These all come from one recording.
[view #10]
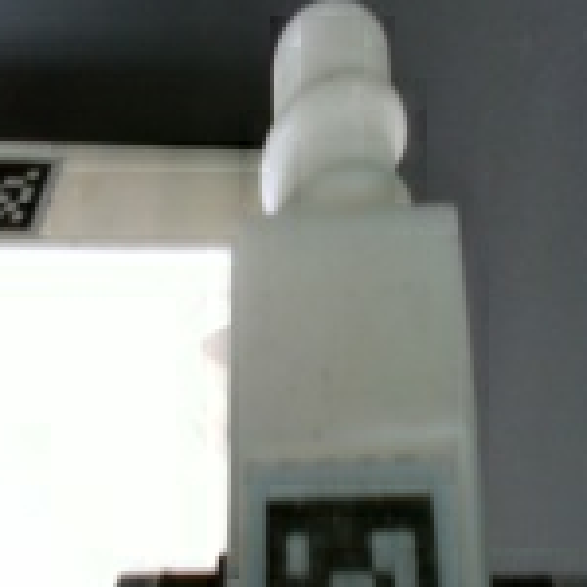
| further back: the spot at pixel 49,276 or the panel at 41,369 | The panel at 41,369 |
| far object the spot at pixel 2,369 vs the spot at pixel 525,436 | The spot at pixel 525,436 |
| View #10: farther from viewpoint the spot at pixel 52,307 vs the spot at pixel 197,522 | The spot at pixel 197,522 |
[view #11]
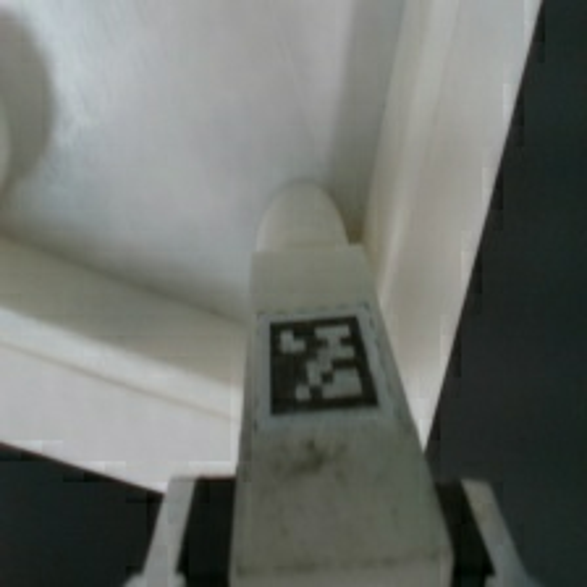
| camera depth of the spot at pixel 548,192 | 0.15 metres |
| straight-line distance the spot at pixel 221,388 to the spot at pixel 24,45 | 0.09 metres |
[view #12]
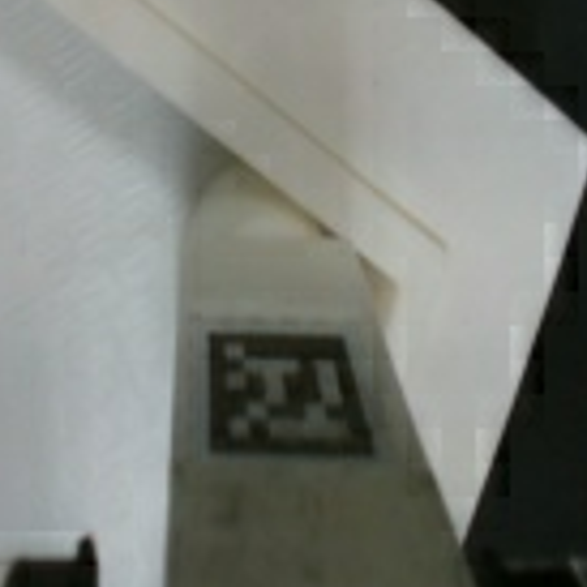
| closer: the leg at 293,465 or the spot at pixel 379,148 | The leg at 293,465 |
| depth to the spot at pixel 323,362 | 0.09 metres |
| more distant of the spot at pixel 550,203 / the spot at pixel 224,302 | The spot at pixel 550,203 |
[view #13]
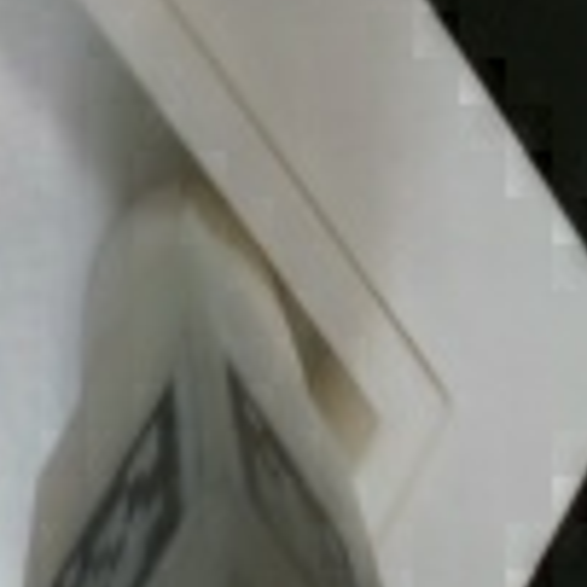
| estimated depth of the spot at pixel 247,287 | 0.12 metres |
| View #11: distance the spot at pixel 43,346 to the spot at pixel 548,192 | 0.17 metres |
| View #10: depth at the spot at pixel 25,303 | 0.18 metres |
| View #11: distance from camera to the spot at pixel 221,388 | 0.13 metres |
